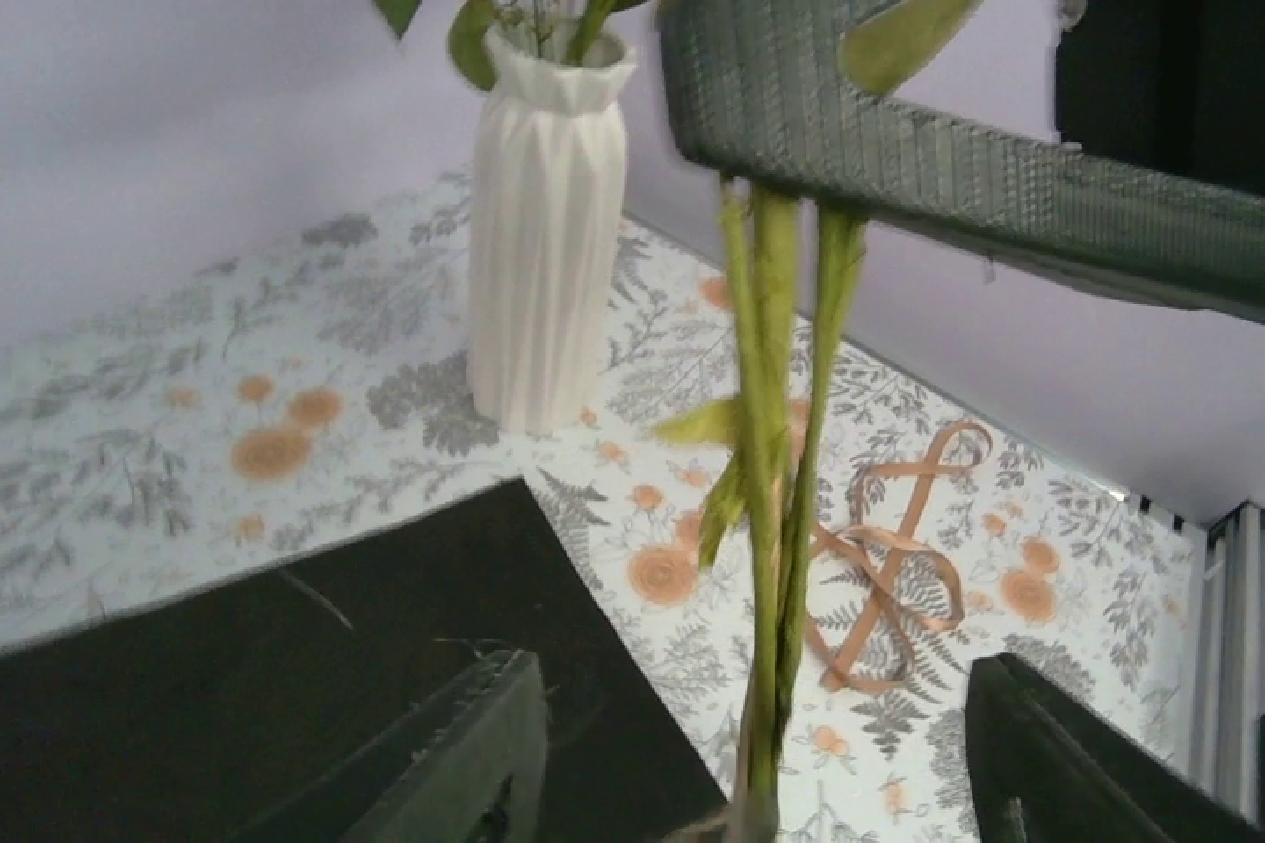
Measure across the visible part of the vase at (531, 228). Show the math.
Real span ≈ 7.7 cm
Edge pixels: (471, 224), (618, 234)
Apparent span = √((618 - 471)² + (234 - 224)²) = 147 px
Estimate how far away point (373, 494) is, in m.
0.438
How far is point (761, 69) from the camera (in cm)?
6.9
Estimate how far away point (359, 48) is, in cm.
53.5
